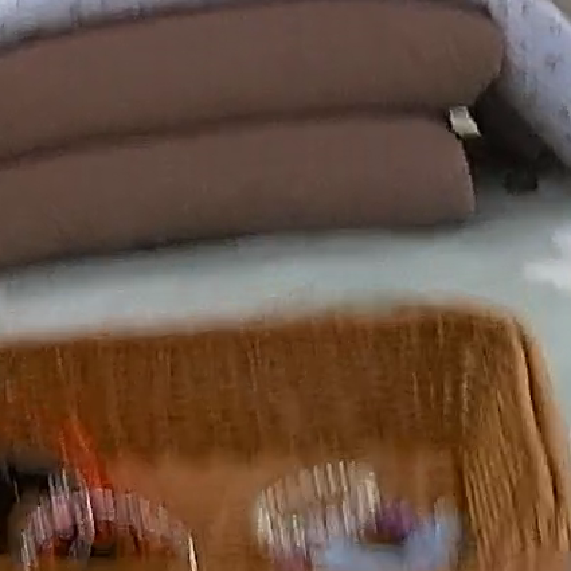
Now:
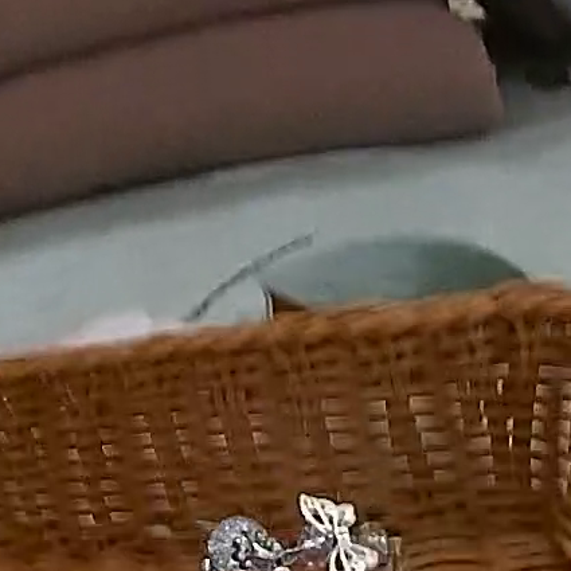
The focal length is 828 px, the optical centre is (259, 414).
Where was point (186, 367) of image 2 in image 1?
[230, 336]
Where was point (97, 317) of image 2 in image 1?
hidden
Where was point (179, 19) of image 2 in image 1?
[224, 114]
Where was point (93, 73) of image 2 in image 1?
[151, 150]
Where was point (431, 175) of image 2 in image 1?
[411, 253]
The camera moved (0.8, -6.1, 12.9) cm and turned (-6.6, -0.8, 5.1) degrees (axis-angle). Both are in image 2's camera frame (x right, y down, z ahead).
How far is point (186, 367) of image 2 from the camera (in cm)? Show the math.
Match in image 1: (230, 336)
Lens distortion: small
With the camera's turn undone = (230, 336) rotated by (6.6, 0.8, -5.1) degrees = (230, 241)
Shift in y = 241 - 367 = -126 px
Pixels from centre = 241 - 414 = -173 px
Depth = (focal length * move down - pixels from centre * move ahead) / shift = (828 * (-6.1) - (-173) * 12.9) / (-126) = (-5050.8 - (-2231.7)) / (-126) = -2819.1 / (-126) = 22.4 cm
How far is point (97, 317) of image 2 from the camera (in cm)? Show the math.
Match in image 1: hidden, so can't triangulate
Depth: about 41.8 cm
